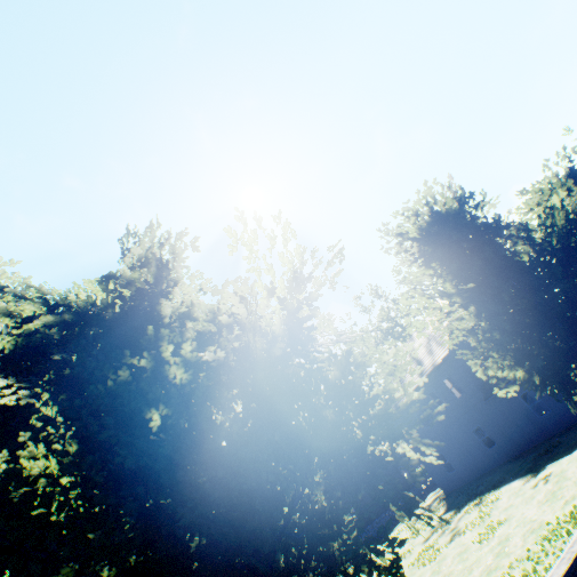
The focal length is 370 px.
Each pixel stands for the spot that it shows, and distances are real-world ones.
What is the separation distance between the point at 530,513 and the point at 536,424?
10732mm

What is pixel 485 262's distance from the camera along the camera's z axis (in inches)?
287

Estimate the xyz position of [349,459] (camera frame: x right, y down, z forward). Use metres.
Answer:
(0.57, 1.60, 3.38)

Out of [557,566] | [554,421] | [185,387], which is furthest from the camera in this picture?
[554,421]

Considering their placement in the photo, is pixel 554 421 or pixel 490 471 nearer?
pixel 554 421

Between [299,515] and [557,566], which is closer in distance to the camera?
[299,515]

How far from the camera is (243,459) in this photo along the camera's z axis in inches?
128

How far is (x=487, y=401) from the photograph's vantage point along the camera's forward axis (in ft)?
72.7

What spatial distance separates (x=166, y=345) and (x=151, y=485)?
76.4 inches

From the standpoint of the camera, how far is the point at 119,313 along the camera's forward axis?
450cm

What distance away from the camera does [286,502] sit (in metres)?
3.51

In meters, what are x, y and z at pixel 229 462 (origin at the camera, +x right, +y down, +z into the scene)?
(-0.51, 1.53, 3.24)

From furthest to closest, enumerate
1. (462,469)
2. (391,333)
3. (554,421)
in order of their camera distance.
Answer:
(391,333) → (462,469) → (554,421)

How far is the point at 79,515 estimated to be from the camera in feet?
10.3

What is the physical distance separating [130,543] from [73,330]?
2351 mm

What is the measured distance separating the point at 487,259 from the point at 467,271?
463 millimetres

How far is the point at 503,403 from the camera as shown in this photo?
71.3ft

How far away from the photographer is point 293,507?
3.38m

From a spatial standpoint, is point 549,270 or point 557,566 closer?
point 557,566

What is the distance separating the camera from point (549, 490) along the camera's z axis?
1231cm

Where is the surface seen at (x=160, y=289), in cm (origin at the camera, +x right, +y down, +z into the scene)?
(-164, 2, 482)

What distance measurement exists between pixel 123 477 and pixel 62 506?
0.58 metres

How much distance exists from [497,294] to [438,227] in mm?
1883
